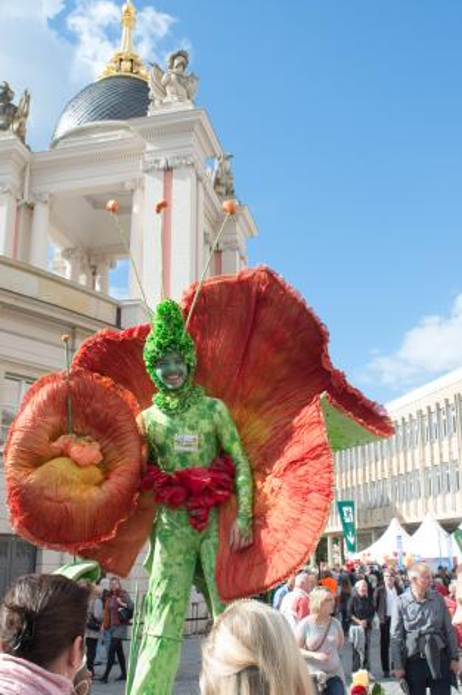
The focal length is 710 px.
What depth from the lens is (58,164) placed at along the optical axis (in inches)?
963

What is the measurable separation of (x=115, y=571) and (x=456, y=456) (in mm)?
45270

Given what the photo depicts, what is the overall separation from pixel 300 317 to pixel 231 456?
0.77 m

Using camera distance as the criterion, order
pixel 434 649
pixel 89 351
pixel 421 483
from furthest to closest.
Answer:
pixel 421 483, pixel 434 649, pixel 89 351

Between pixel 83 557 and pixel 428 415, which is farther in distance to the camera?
pixel 428 415

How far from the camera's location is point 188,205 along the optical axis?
2213 centimetres

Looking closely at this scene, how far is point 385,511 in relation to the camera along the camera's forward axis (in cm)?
5273

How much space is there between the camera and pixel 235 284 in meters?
3.63

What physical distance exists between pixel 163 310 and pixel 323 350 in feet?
2.70

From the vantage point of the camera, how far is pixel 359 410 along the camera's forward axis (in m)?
3.57

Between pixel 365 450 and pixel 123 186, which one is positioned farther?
pixel 365 450

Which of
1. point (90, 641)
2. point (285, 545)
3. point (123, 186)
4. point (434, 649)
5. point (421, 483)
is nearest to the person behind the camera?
point (285, 545)

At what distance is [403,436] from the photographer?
170 ft

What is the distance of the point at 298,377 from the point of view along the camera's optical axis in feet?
11.8

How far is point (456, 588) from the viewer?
2118 mm

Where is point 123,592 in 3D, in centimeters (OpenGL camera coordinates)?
(-192, -437, -1241)

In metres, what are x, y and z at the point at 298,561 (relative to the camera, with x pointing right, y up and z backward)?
(0.29, -0.92, -3.01)

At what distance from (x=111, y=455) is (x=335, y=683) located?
4.18 metres

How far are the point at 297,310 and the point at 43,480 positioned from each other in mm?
1464

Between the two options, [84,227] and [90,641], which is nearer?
[90,641]

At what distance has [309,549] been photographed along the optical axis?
9.86 ft

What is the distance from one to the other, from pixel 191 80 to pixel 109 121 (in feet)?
11.7

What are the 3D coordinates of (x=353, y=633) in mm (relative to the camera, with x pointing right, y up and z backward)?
(1710, -3991, -9743)
